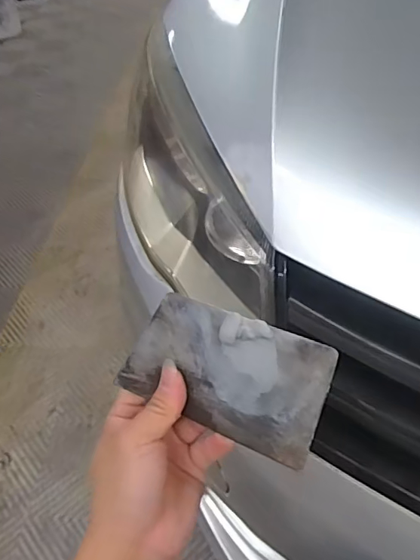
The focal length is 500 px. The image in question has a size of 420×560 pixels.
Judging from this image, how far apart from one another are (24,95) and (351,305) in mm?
2070

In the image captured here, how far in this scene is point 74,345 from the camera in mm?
1259

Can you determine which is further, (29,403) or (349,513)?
(29,403)

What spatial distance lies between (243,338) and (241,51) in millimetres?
324

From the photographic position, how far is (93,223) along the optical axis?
157.7cm

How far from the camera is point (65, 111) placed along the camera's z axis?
206.0 centimetres

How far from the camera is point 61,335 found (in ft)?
4.211

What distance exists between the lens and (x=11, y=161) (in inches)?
73.84

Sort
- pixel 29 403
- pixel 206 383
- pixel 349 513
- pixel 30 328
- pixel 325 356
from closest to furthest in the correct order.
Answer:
pixel 325 356, pixel 206 383, pixel 349 513, pixel 29 403, pixel 30 328

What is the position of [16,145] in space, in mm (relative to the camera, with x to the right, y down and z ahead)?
(-741, -518, 1886)

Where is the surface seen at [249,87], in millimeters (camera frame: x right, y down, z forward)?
(36, -174, 447)

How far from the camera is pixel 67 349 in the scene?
4.088 ft

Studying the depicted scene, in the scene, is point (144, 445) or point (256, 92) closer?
point (144, 445)

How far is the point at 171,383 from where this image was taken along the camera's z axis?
12.29 inches

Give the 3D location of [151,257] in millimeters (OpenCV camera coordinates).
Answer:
(-67, -26, 573)

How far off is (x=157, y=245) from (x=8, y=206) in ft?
4.024

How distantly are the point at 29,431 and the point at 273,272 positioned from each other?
0.842 m

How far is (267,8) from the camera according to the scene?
1.641 ft

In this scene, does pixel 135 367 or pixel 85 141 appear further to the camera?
pixel 85 141

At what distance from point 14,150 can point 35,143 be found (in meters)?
0.084

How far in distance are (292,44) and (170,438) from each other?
0.402 metres

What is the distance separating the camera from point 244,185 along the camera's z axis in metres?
0.426

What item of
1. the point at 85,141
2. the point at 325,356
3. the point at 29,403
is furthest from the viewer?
the point at 85,141
